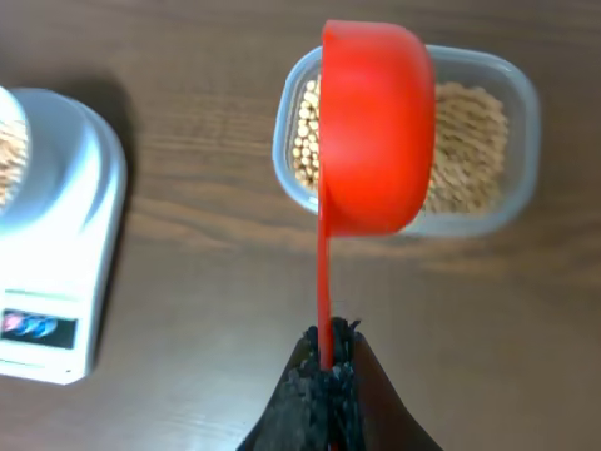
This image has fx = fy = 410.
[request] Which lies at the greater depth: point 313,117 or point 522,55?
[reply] point 522,55
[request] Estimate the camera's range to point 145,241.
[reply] roughly 339 millimeters
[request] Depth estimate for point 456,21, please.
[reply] roughly 338 millimeters
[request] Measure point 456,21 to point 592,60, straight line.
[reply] roughly 114 millimeters
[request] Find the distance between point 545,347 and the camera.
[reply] roughly 280 millimeters
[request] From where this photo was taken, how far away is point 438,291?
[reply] roughly 298 millimeters
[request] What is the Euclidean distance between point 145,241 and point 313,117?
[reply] roughly 173 millimeters
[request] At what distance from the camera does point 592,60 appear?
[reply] roughly 315 millimeters
